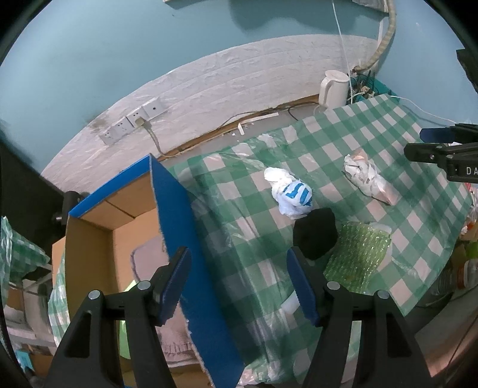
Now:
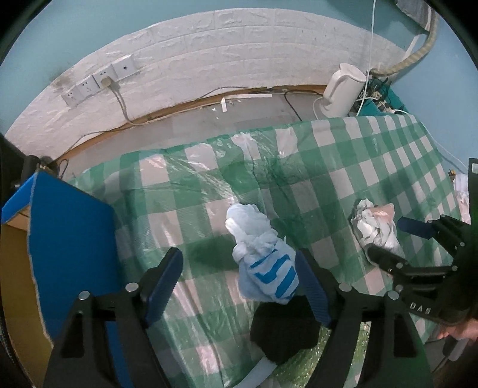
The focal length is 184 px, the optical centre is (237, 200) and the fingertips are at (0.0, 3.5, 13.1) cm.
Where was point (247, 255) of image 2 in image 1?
[280, 187]
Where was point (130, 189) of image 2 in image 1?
[200, 174]
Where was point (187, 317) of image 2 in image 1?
[250, 240]
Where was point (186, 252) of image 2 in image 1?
[244, 201]
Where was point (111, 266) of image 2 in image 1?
[192, 226]
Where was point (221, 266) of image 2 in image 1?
[266, 208]
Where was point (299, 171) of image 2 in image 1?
[301, 149]
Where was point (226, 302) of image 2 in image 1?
[273, 227]
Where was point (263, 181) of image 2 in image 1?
[281, 158]
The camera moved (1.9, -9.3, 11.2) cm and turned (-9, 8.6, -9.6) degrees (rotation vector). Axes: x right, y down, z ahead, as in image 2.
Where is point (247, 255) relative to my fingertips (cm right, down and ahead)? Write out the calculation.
Same point in image 1: (280, 187)
Lens distortion: small
Without the rotation = (280, 187) rotated by (9, -8.6, 9.6) degrees = (256, 163)
Parallax in y = 163 - 255 = -92 px
Pixels from centre = 163 - 200 = -37 px
Depth = (focal length * move down - pixels from centre * move ahead) / parallax = (184 * (-9.3) - (-37) * 11.2) / (-92) = (-1711.2 - (-414.4)) / (-92) = -1296.8 / (-92) = 14.1 cm
Right of the camera = (x - centre x) * depth / focal length = (247 - 237) * 14.1 / 184 = 0.8 cm
Down from the camera = (y - centre y) * depth / focal length = (255 - 200) * 14.1 / 184 = 4.2 cm
From the fingertips = (right, down, depth) - fingertips = (0.8, 4.2, 14.1) - (0.0, 3.5, 13.1) = (0.8, 0.7, 1.0) cm
Would the fingertips close on that exact spot? maybe
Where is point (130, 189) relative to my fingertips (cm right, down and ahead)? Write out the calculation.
Same point in image 1: (200, 174)
Lens distortion: large, but it has little effect on this depth
Without the rotation = (200, 174) rotated by (9, -8.6, 9.6) degrees = (176, 133)
Parallax in y = 133 - 189 = -56 px
Pixels from centre = 133 - 200 = -67 px
Depth = (focal length * move down - pixels from centre * move ahead) / parallax = (184 * (-9.3) - (-67) * 11.2) / (-56) = (-1711.2 - (-750.4)) / (-56) = -960.8 / (-56) = 17.2 cm
Right of the camera ≈ -11.5 cm
Down from the camera ≈ -1.2 cm
From the fingertips = (right, down, depth) - fingertips = (-11.5, -1.2, 17.2) - (0.0, 3.5, 13.1) = (-11.5, -4.7, 4.1) cm
Would the fingertips close on that exact spot? no
